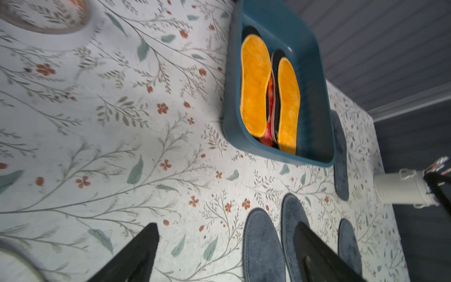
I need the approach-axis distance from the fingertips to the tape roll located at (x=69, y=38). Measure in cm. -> Around 15.2 centimetres.
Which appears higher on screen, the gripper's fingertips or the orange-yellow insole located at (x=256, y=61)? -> The orange-yellow insole located at (x=256, y=61).
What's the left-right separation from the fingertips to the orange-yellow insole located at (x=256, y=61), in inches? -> 2.4 inches right.
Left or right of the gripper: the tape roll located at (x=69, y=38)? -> Left.
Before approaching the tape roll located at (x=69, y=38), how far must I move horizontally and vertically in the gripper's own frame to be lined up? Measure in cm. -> 18.2 centimetres left, 10.5 centimetres up.
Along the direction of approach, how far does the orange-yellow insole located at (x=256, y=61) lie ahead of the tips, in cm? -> Around 28.3 centimetres.
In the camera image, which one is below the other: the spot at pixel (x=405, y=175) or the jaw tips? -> The jaw tips.
